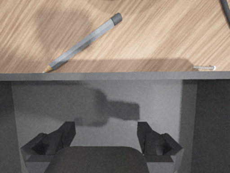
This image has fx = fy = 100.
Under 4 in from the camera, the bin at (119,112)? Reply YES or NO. NO
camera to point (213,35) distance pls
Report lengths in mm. approx. 126 mm
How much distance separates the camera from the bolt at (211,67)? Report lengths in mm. approx. 126 mm
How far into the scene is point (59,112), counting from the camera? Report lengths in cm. approx. 14.2 cm
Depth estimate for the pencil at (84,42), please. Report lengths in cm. approx. 12.4 cm
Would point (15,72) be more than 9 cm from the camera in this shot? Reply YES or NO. YES
